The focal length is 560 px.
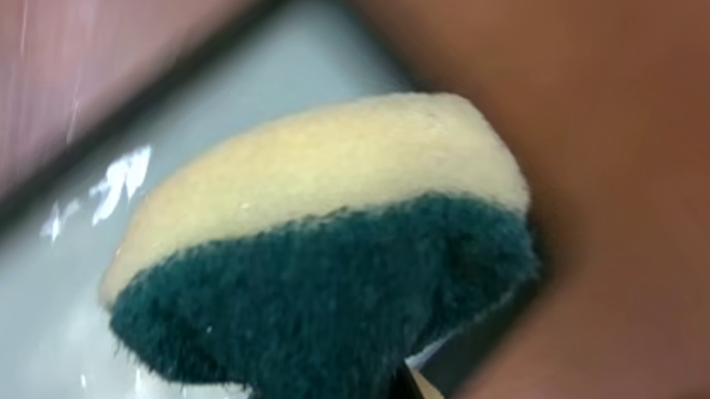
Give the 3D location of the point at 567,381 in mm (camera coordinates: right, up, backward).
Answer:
(116, -99, -311)

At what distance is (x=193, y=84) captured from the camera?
26.1cm

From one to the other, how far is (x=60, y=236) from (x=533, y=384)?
0.812 ft

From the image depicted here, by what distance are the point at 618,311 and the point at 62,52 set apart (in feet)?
1.066

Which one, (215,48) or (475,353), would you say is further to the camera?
(475,353)

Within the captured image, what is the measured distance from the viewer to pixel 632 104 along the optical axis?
34.3 centimetres

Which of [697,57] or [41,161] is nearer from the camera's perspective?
[41,161]

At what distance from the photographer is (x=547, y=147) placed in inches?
12.65

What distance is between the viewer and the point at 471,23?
1.031 ft

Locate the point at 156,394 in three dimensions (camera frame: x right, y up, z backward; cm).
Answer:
(-8.7, -8.6, -24.5)

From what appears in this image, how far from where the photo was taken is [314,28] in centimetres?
28.2

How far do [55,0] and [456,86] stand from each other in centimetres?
20.7

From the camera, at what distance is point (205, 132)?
0.856ft

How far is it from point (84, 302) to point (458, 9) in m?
0.245

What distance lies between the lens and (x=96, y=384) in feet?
0.781

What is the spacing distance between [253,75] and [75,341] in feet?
0.473

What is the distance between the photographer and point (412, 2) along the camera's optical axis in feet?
0.997

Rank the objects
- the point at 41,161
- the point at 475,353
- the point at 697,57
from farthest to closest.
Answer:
1. the point at 697,57
2. the point at 475,353
3. the point at 41,161

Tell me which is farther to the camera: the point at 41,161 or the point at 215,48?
the point at 215,48

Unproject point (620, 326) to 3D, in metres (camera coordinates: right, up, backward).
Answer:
(0.152, -0.073, -0.325)

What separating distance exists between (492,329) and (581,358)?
0.058 metres

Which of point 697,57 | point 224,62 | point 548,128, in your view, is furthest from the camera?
point 697,57

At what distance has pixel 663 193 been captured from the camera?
1.125 feet
